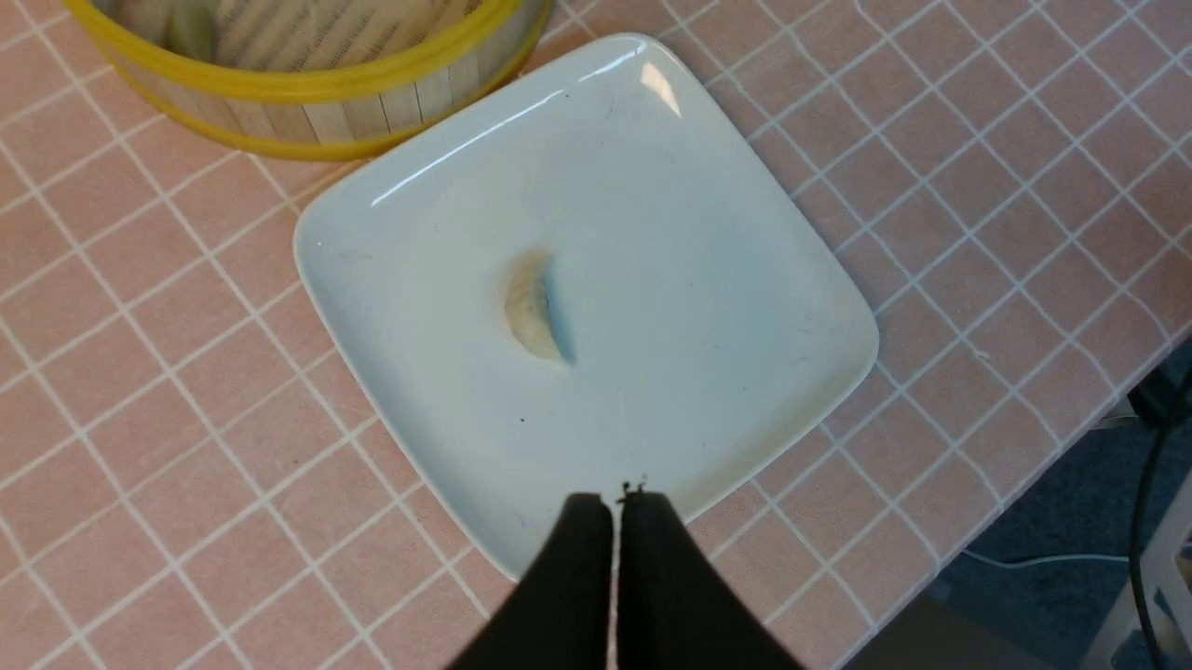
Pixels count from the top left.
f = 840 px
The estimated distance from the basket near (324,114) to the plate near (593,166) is 14 centimetres.
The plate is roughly 24 centimetres across.
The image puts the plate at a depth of 46 centimetres.
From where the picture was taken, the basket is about 40 centimetres away.
